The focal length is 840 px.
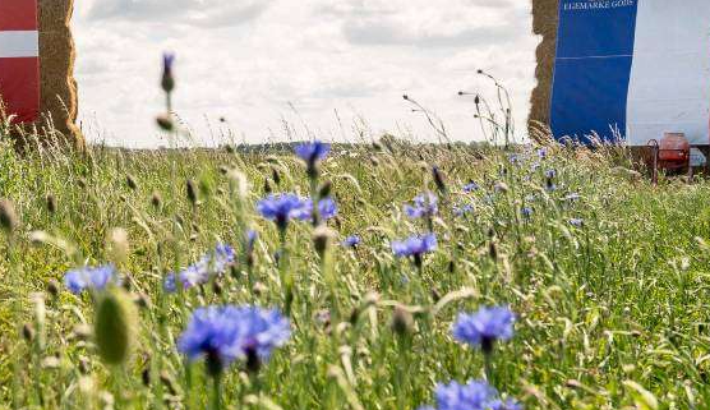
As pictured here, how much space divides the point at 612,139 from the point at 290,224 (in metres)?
11.3

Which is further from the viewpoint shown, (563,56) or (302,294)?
(563,56)

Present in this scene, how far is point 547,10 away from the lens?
13.3m

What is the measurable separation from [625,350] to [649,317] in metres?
0.51

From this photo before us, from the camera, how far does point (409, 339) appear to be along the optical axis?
1.55 metres

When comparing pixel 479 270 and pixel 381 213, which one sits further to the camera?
pixel 381 213

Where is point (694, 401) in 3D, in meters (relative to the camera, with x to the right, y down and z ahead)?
(0.67, 0.39, 1.80)

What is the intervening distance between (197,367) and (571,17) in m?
12.5

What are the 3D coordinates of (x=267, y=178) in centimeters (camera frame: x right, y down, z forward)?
(-24, -7, 224)

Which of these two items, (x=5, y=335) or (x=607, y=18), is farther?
(x=607, y=18)

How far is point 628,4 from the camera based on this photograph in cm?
1278

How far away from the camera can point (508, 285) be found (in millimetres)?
2104

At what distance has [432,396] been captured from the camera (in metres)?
1.73

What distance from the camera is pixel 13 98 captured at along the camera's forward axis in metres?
10.8

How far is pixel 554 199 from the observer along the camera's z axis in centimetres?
319

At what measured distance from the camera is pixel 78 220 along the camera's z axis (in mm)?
4362

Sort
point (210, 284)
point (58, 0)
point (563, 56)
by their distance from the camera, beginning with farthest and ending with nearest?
point (563, 56)
point (58, 0)
point (210, 284)

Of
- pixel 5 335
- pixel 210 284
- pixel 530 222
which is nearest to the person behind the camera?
pixel 210 284

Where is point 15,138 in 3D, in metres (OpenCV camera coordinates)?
(-4.47, -0.88, 10.54)

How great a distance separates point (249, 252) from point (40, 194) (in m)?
3.95

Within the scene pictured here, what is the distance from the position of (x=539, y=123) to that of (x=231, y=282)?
37.9 feet

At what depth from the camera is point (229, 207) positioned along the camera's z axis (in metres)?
2.08

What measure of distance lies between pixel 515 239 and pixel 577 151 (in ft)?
18.3
